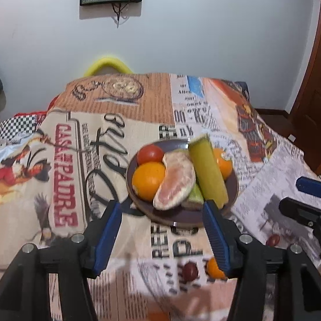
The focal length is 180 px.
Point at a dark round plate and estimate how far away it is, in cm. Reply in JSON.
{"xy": [177, 218], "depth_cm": 24.7}
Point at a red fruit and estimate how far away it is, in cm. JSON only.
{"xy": [189, 272], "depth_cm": 18.9}
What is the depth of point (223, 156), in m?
0.28
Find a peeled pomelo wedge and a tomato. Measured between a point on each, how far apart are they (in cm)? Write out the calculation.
Peeled pomelo wedge: at (177, 183), depth ≈ 23.7 cm
Tomato: at (151, 154), depth ≈ 29.4 cm
Offset across the image ≈ 5.5 cm
Depth offset = 29.4 − 23.7 = 5.7 cm
Distance = √(offset across the image² + depth offset²) = √(5.5² + 5.7²) = 7.9 cm
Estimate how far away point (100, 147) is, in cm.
33.7
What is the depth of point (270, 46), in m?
1.25
